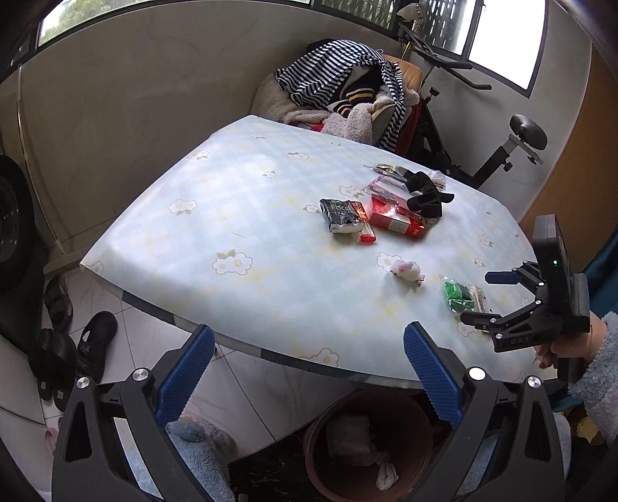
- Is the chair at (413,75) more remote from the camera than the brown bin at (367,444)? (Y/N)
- Y
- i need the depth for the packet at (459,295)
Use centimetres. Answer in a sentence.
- That's 25.5 centimetres.
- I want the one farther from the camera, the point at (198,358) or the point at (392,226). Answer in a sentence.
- It would be the point at (392,226).
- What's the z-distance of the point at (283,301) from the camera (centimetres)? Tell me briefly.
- Roughly 24.0 centimetres.
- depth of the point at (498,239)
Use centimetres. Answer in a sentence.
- I'd estimate 40.9 centimetres.
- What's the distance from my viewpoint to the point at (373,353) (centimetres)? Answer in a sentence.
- The depth is 21.9 centimetres.
